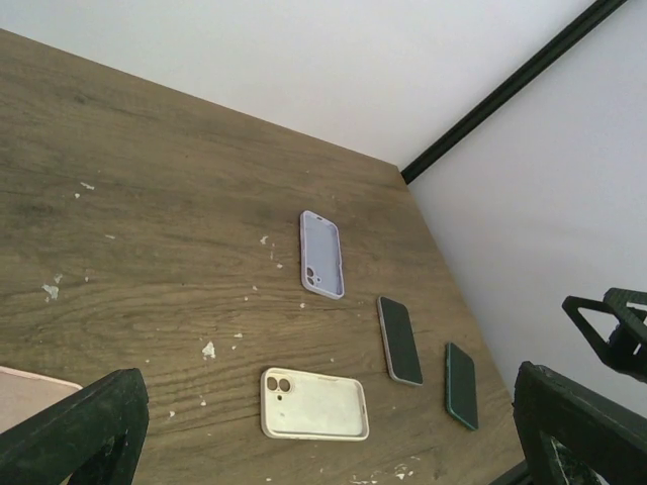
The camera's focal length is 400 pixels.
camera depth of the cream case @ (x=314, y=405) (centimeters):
48
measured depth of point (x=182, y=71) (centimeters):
63
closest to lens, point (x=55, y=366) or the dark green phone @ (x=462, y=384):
point (x=55, y=366)
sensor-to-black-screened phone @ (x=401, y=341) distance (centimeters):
65
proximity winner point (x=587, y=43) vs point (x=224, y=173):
point (x=224, y=173)
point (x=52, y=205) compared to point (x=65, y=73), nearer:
point (x=52, y=205)
